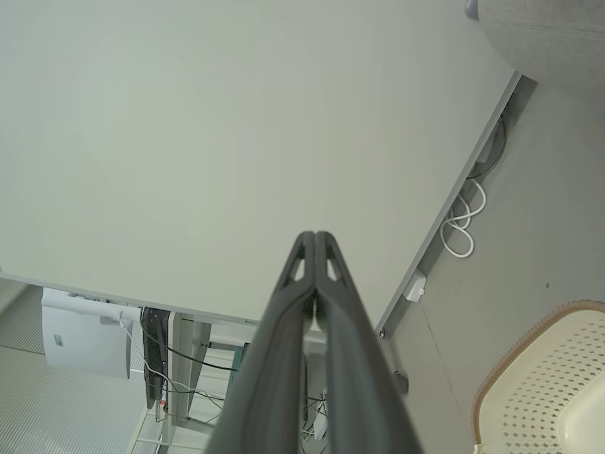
Looking at the spot at pixel x=72, y=33 and the spot at pixel x=500, y=116, the camera sits closer to the spot at pixel x=72, y=33.
Looking at the spot at pixel x=197, y=46 and the spot at pixel x=215, y=137, the camera sits closer to the spot at pixel x=197, y=46.
Looking at the spot at pixel x=69, y=137 and the spot at pixel x=449, y=265, the camera sits closer to the spot at pixel x=69, y=137.
The spot at pixel x=363, y=170 has a depth from the camera of 0.73 m.
